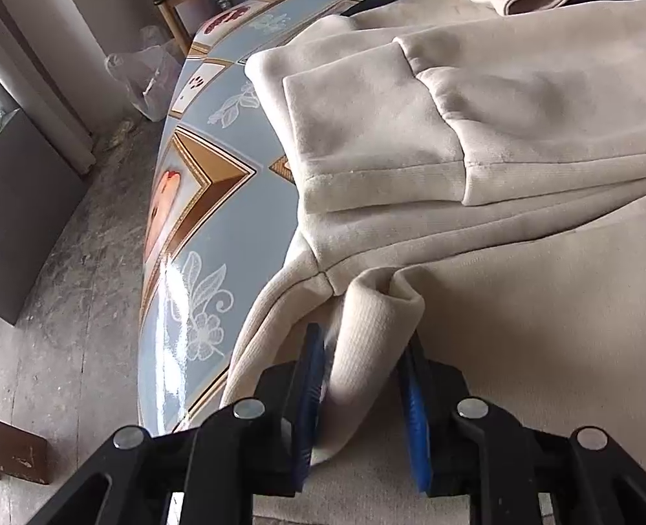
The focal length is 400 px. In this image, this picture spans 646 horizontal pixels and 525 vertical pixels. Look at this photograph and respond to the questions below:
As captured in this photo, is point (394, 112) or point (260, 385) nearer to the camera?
point (260, 385)

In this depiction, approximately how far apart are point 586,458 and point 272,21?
0.411m

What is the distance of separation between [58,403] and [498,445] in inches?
41.82

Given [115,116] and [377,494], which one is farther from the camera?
[115,116]

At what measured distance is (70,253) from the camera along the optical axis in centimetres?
106.5

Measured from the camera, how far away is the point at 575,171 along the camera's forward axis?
12.6 centimetres

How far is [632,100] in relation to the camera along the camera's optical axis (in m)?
0.148

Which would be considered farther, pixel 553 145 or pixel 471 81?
pixel 471 81

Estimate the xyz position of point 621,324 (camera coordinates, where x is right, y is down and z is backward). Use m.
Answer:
(0.094, 0.022, -0.099)

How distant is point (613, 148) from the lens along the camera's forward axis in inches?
4.85

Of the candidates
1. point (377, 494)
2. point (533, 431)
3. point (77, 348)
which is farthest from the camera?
point (77, 348)

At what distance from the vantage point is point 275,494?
0.072m

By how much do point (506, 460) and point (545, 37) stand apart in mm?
234

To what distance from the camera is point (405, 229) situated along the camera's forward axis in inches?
5.48

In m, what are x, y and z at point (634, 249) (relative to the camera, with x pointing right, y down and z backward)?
(0.106, -0.003, -0.106)

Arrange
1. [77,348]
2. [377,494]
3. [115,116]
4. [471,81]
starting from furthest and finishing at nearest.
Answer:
[115,116], [77,348], [471,81], [377,494]

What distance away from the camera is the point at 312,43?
235 mm

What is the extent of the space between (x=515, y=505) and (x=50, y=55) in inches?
69.20

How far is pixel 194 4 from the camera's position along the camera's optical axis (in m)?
1.366

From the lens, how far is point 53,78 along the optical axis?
3.958 ft

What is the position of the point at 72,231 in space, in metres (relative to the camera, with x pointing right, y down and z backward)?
(-0.829, -0.089, -1.121)

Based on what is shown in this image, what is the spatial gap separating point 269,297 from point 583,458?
0.351 ft

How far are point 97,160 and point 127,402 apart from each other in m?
0.984
